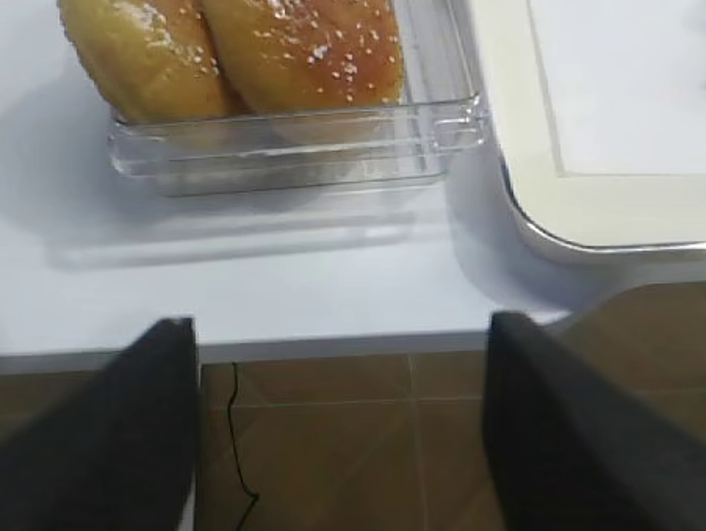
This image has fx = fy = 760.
In this photo, of pixel [401, 378] and the seeded bun at pixel [298, 21], the one closer to the camera is the seeded bun at pixel [298, 21].
Pixel [268, 523] is at a depth of 41in.
Looking at pixel [338, 27] and pixel [414, 525], the camera sits closer to pixel [338, 27].
Pixel [387, 505] sits 41in from the camera.
The distance from the camera to pixel [226, 116] is 11in.
Pixel [506, 180] has a depth from the camera of 11in.
